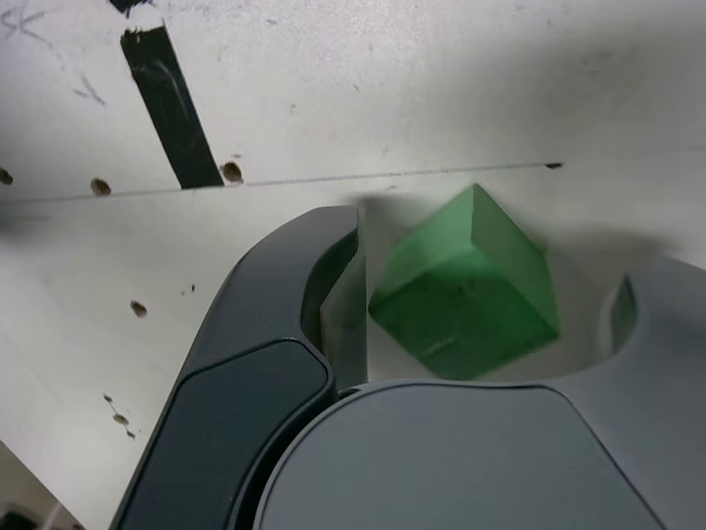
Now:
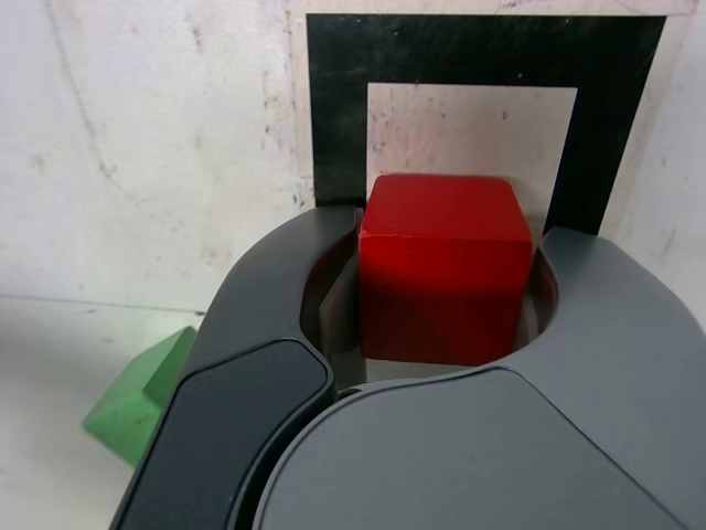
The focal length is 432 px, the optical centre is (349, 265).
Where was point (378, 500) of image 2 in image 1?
moved
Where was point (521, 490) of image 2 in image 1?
on the gripper
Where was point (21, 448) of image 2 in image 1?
hidden
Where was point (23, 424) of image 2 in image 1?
hidden
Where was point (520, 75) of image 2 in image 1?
moved
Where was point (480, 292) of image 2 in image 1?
moved
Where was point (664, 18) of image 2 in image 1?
out of view
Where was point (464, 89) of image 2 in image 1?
out of view
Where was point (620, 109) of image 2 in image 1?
out of view
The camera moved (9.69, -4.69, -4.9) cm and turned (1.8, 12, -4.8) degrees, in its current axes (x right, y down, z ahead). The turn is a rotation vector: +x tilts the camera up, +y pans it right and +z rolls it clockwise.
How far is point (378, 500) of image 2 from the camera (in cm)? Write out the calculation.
In image 1: it moved, so can't triangulate
Depth by eye: about 5.1 cm
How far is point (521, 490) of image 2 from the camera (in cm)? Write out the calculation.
In image 1: it moves with the camera, so can't triangulate
Depth by eye: about 5.1 cm
